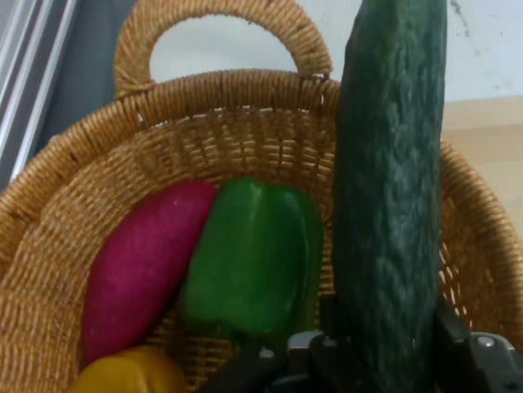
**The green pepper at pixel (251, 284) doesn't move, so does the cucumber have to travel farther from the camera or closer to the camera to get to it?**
Farther.

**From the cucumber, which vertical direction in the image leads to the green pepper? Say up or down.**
Down.

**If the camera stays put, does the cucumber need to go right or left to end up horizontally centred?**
Left.

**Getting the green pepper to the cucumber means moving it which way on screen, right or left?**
Right.

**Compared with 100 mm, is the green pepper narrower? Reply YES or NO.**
YES.

